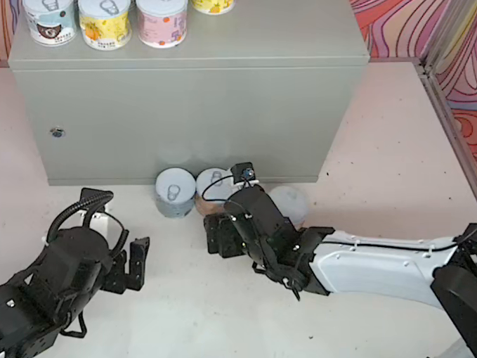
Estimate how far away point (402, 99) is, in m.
1.178
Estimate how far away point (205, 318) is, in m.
0.863
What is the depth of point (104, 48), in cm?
76.0
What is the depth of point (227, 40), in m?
0.786
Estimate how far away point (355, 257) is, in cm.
59.5
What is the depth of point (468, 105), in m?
1.156
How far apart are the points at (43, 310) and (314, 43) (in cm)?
52.9
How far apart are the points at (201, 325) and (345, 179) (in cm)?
42.2
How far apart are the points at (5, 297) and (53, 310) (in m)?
0.057
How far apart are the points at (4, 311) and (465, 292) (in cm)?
46.6
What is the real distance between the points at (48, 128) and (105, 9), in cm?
25.9
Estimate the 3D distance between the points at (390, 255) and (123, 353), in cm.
47.3
